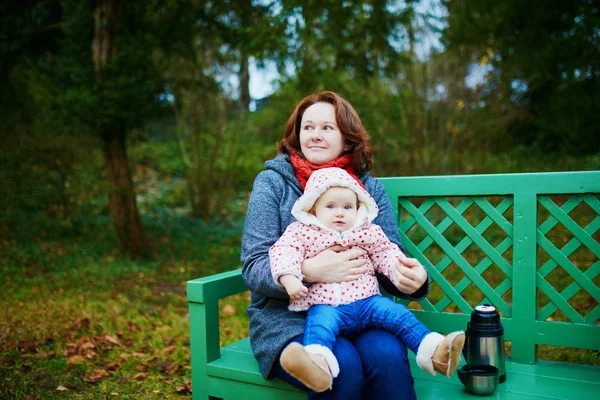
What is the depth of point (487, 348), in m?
2.26
